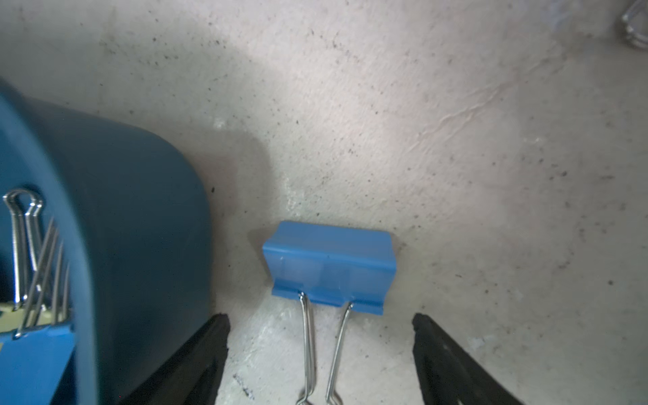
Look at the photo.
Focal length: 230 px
### Estimate the distance from the camera to the spot at (515,110).
A. 14 centimeters B. 9 centimeters
B. 9 centimeters

### What is the distance between the camera and the spot at (395,355)?
A. 8 centimeters B. 11 centimeters
B. 11 centimeters

### Estimate the distance that separates the spot at (515,110) and the spot at (350,217).
A. 26 centimeters B. 8 centimeters C. 14 centimeters D. 48 centimeters
B. 8 centimeters

### What's the 3D distance the spot at (222,276) to the spot at (301,116)?
A. 39 centimeters B. 18 centimeters C. 9 centimeters
C. 9 centimeters

### Looking at this photo, what's the depth of the spot at (350,217)?
A. 11 centimeters B. 21 centimeters
A. 11 centimeters

